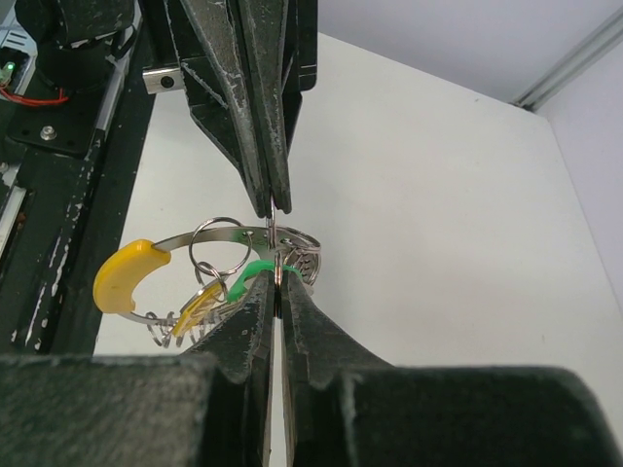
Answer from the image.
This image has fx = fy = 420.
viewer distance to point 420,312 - 49 centimetres
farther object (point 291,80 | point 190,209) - point 190,209
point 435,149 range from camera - 64 centimetres
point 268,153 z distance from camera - 14 centimetres
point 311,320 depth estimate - 10 centimetres
